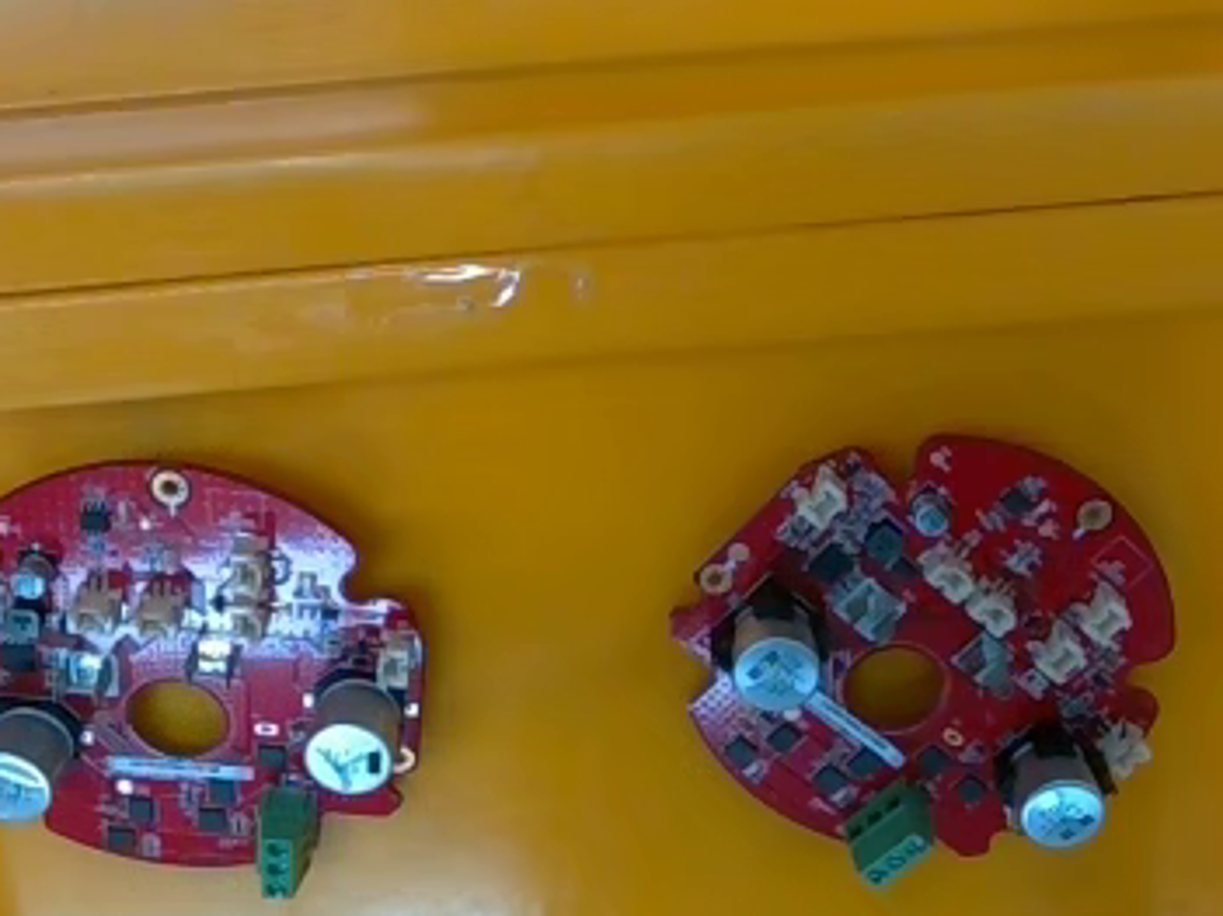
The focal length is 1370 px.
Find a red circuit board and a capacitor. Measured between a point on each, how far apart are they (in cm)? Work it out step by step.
Red circuit board: pixel (973, 562), depth: about 25.0 cm
Capacitor: pixel (22, 761), depth: about 24.4 cm
Gap across the image: about 17.5 cm
Depth gap = 25.0 - 24.4 = 0.6 cm
Straight-line distance = sqrt(gap across the image^2 + depth gap^2) = sqrt(17.5^2 + 0.6^2) = 17.5 cm
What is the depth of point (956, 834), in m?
0.278
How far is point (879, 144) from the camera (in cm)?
17.4
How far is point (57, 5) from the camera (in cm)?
22.3
